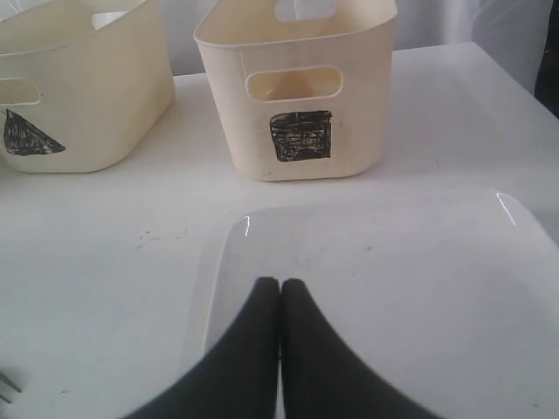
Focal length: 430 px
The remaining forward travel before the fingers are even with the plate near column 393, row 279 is 18cm.
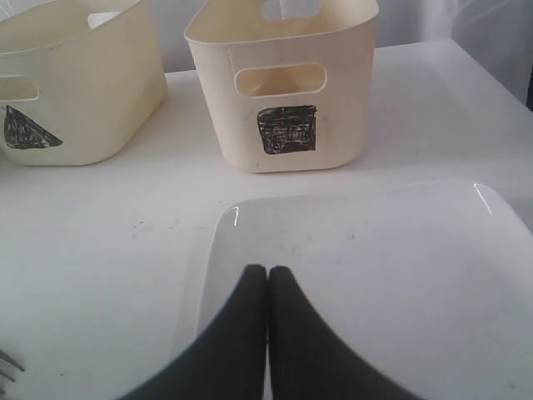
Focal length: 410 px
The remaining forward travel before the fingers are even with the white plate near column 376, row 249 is 20cm.
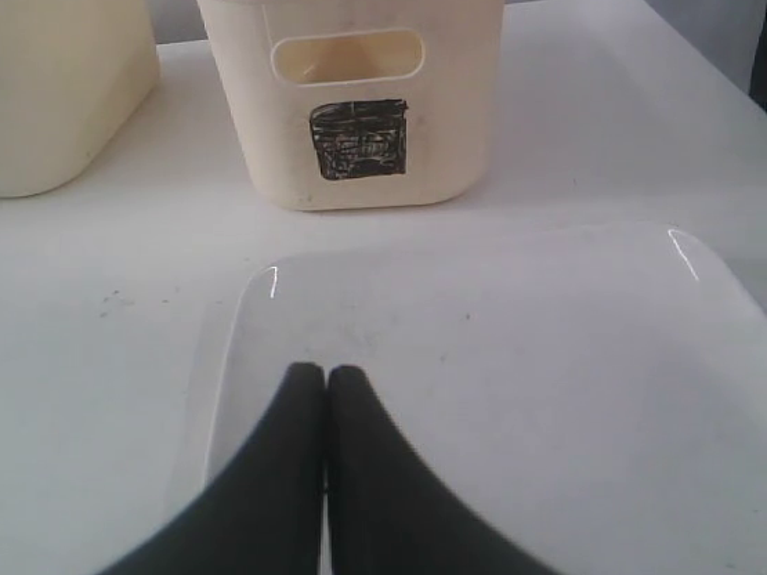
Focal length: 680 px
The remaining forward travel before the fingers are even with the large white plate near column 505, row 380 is 17cm.
